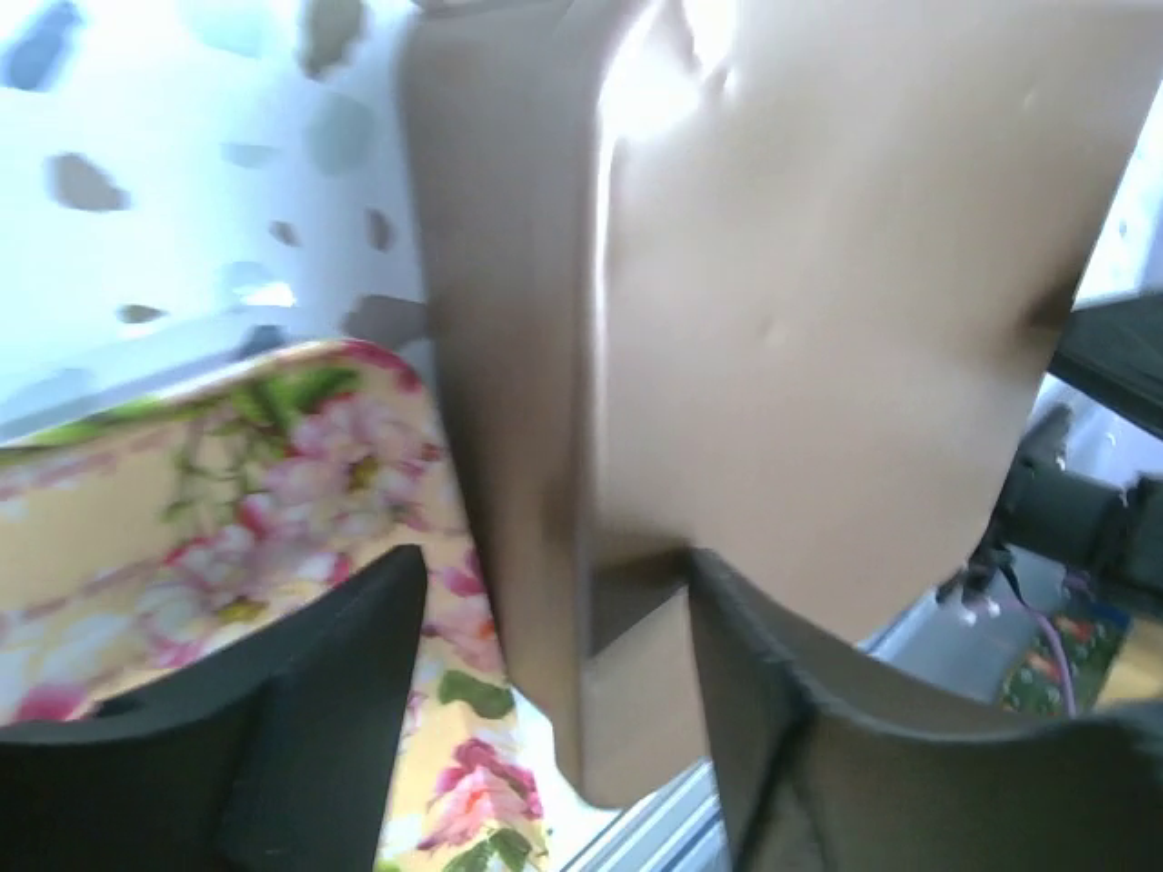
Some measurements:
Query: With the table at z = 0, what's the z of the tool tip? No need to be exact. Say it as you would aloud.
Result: forty-five millimetres
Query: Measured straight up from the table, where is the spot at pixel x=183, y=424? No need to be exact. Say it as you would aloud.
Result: zero millimetres
